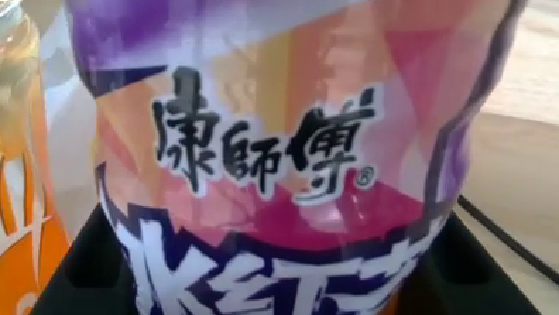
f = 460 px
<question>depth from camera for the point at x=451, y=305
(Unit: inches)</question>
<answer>3.2 in</answer>
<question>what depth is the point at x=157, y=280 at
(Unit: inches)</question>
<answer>2.6 in</answer>
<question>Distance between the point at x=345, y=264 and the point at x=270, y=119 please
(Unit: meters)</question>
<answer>0.024 m</answer>
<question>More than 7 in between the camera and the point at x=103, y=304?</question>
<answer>No</answer>
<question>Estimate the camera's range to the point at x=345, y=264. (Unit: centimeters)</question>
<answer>6.4 cm</answer>
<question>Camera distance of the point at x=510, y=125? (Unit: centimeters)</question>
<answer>37.2 cm</answer>
